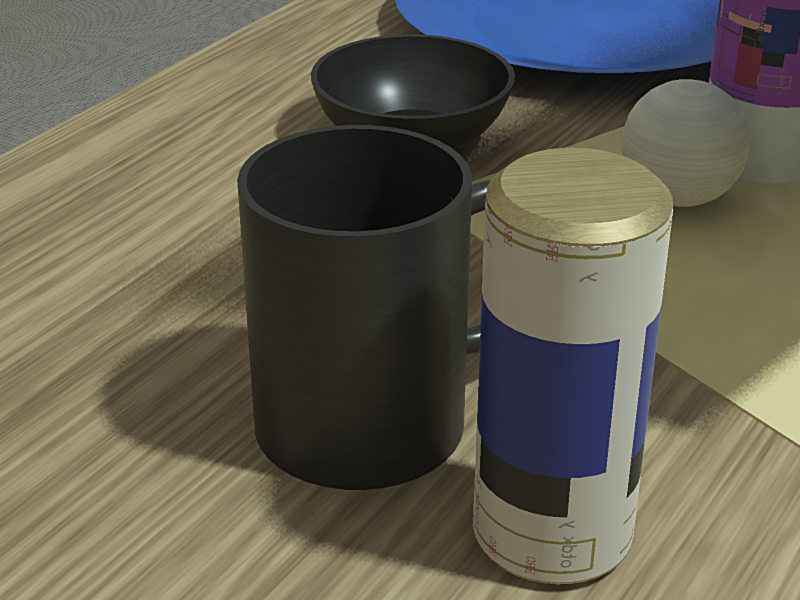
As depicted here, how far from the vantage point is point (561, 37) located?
0.82 m

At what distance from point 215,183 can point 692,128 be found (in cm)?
22.6

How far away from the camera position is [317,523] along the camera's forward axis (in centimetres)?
48.0

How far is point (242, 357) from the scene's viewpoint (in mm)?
561

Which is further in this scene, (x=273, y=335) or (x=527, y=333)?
(x=273, y=335)

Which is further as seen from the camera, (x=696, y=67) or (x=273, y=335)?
(x=696, y=67)

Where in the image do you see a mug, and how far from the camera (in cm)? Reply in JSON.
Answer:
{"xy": [358, 302], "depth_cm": 45.1}

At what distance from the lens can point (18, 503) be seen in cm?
48.8

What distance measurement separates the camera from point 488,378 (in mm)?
426

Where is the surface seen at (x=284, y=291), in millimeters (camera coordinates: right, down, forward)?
(-37, -3, 457)

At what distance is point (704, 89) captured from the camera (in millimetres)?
633

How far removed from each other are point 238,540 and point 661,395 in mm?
174

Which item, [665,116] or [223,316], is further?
[665,116]

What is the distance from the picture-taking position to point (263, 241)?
45.4 cm

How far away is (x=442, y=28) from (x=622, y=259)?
1.468ft

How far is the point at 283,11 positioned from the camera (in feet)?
2.85

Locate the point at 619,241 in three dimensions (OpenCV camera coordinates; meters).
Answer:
(0.059, -0.016, 0.382)

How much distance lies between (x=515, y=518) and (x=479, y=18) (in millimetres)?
471

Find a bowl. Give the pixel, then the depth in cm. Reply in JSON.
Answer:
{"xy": [415, 85], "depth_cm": 74.6}
